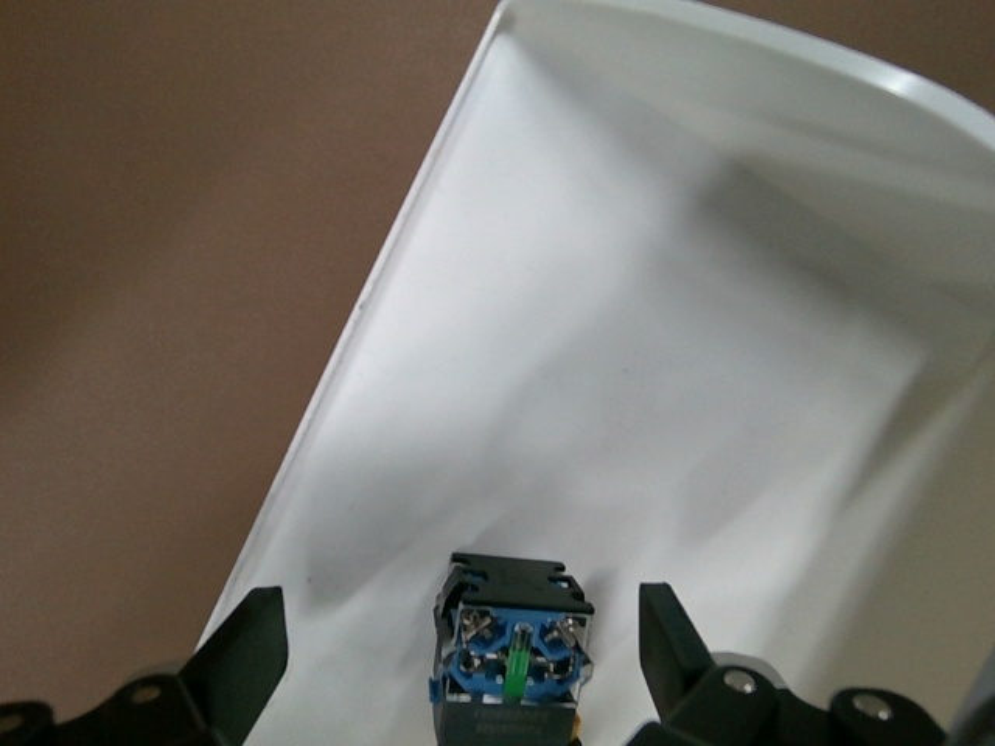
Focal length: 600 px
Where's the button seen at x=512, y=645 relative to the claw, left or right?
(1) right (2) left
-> (1)
